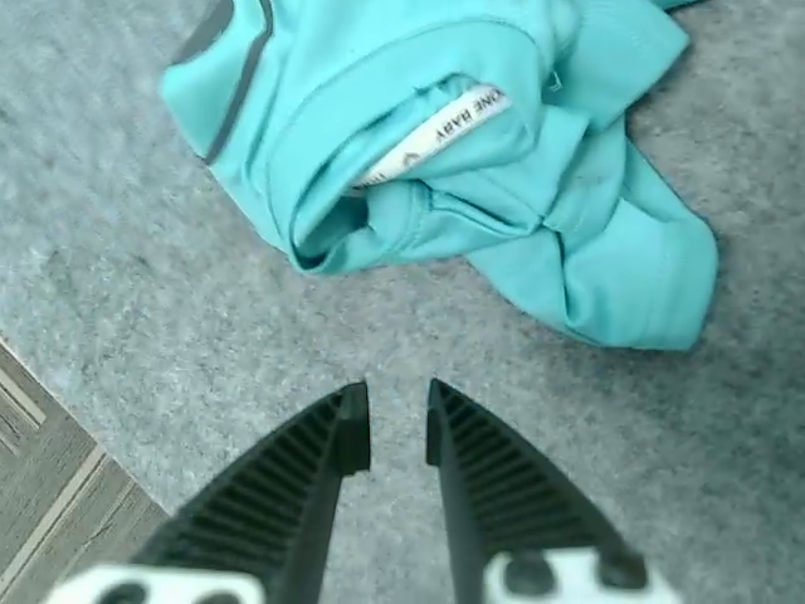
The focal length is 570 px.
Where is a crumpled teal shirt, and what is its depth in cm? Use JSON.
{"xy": [478, 162], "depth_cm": 18.1}
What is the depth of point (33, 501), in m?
1.045
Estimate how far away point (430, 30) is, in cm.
17.4
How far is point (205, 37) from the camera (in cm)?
19.6
